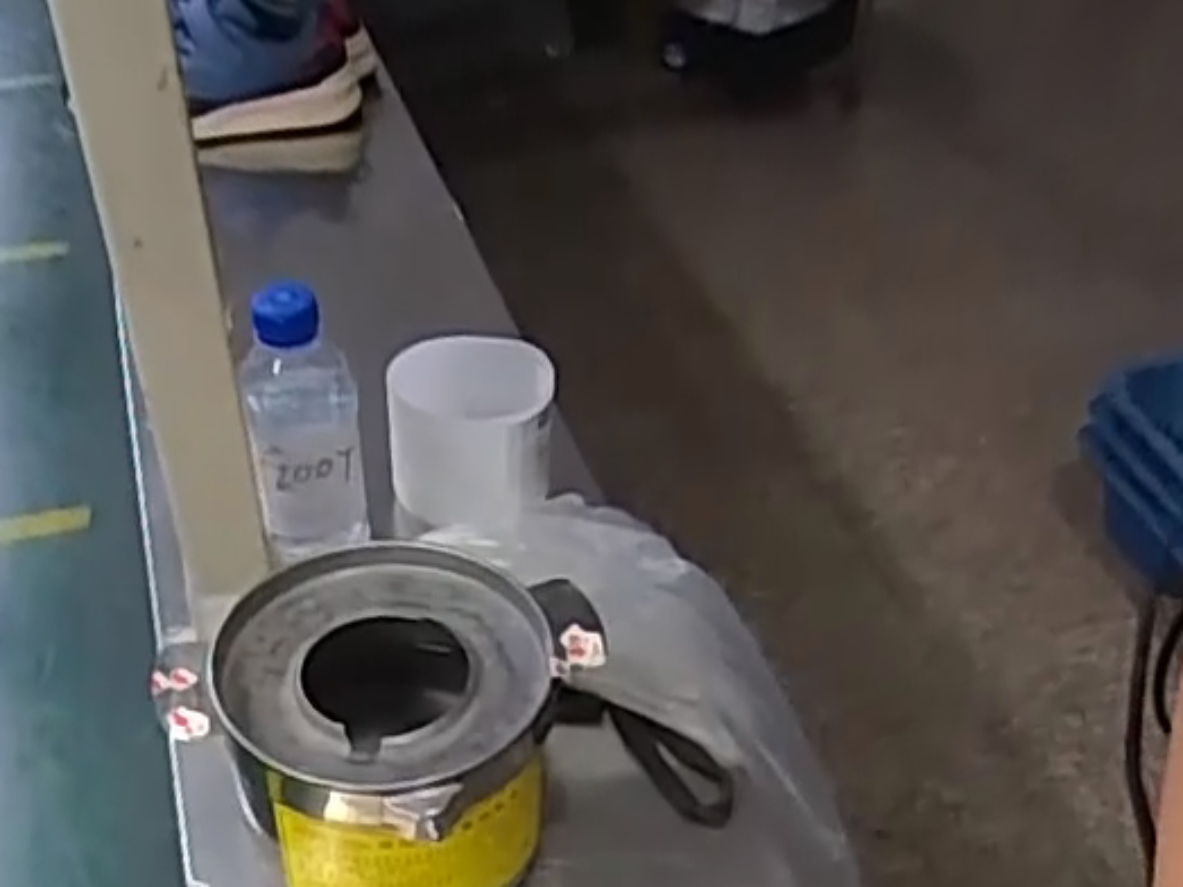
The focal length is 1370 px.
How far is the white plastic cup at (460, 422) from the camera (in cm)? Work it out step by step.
Opposite edges: (470, 335), (471, 529)
Actual span ≈ 11.1 cm
Apparent span = sqrt((471 - 470)^2 + (529 - 335)^2) = 194 px
Distance from the camera = focal length * actual span / apparent span = 1370 * 11.1 / 194 = 78.4 cm
